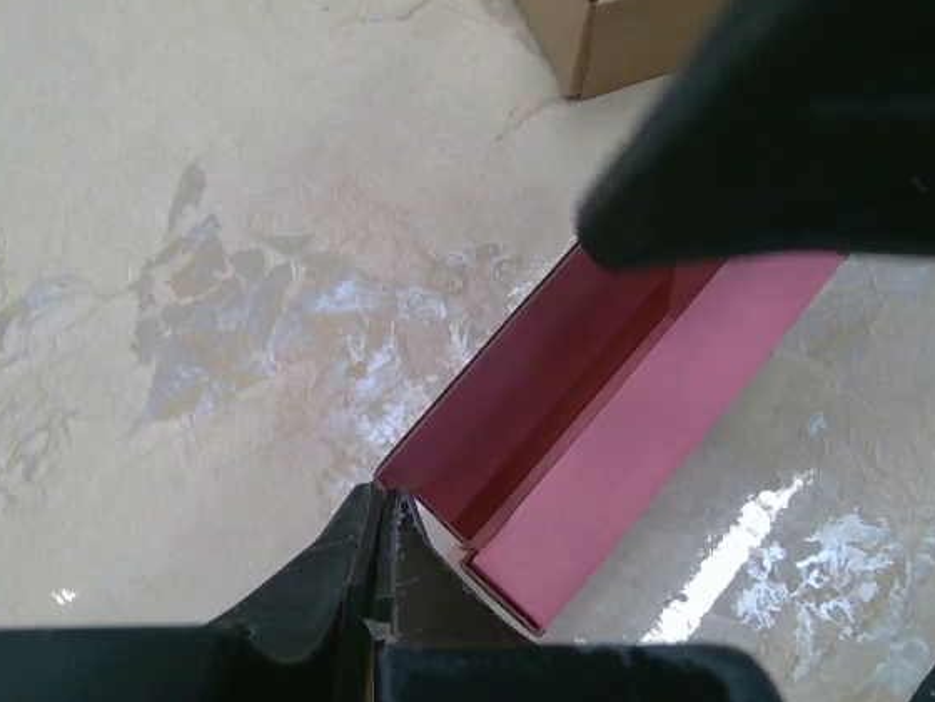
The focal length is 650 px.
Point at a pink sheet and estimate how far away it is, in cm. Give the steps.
Position in the image: (570, 522)
Opposite edges: (622, 386), (693, 446)
Size in the image = √((693 − 622)² + (446 − 386)²) = 93 px
Real size ≈ 2.2 cm
Depth = focal length × real size / size in the image = 650 × 2.2 / 93 = 15.4 cm
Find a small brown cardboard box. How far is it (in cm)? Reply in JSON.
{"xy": [606, 37], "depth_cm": 24.1}
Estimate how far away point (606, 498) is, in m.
0.151
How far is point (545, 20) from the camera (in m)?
0.267
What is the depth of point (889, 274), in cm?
24.1
